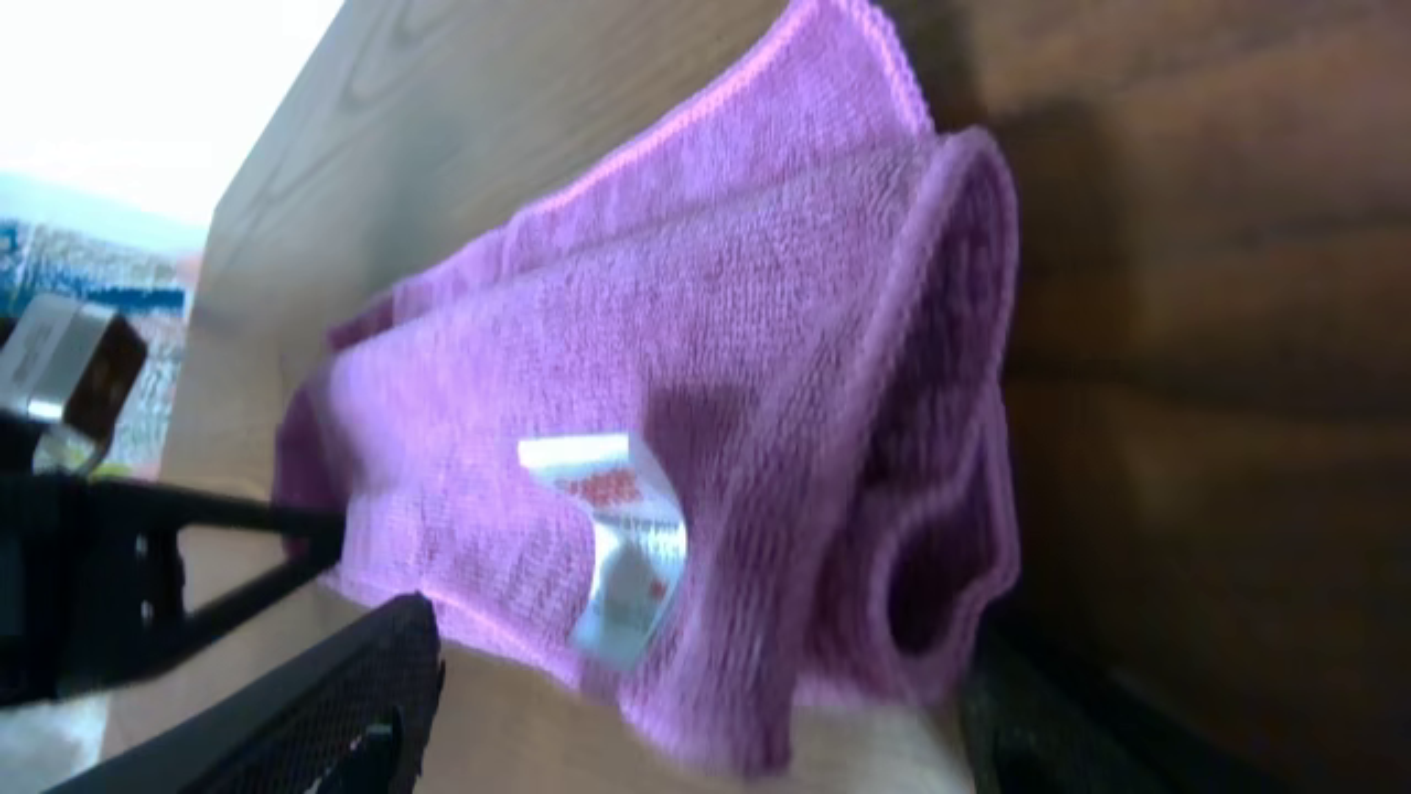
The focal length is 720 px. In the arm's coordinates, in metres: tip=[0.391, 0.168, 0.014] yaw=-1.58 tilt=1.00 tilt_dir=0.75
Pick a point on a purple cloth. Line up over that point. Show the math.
Purple cloth: at (737, 301)
Spot straight below the gripper: (838, 639)
Error right in the picture ≈ 0.001 m
Error up in the picture ≈ 0.051 m
Picture right, in the arm's axes = (cos(yaw), sin(yaw)) = (cos(-1.58), sin(-1.58)) = (-0.009, -1.000)
Picture up, in the arm's axes = (-sin(yaw), cos(yaw)) = (1.000, -0.009)
Move = error right × picture right + error up × picture up = 0.001 × (-0.009, -1.000) + 0.051 × (1.000, -0.009) = (0.051, -0.001) m
New position = tip + move = (0.391, 0.168) + (0.051, -0.001) = (0.442, 0.167) m
Length of the move = √(0.051² + (-0.001)²) = 0.051 m
Lined up already (within 0.02 m)? 0.051 ≥ 0.02, so no
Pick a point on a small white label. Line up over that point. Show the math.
Small white label: at (600, 470)
Spot straight below the gripper: (838, 639)
Error right in the picture ≈ -0.029 m
Error up in the picture ≈ 0.027 m
Picture right, in the arm's axes = (cos(yaw), sin(yaw)) = (cos(-1.58), sin(-1.58)) = (-0.009, -1.000)
Picture up, in the arm's axes = (-sin(yaw), cos(yaw)) = (1.000, -0.009)
Move = error right × picture right + error up × picture up = -0.029 × (-0.009, -1.000) + 0.027 × (1.000, -0.009) = (0.027, 0.029) m
New position = tip + move = (0.391, 0.168) + (0.027, 0.029) = (0.418, 0.197) m
Length of the move = √(0.027² + 0.029²) = 0.040 m
Lined up already (within 0.02 m)? 0.040 ≥ 0.02, so no
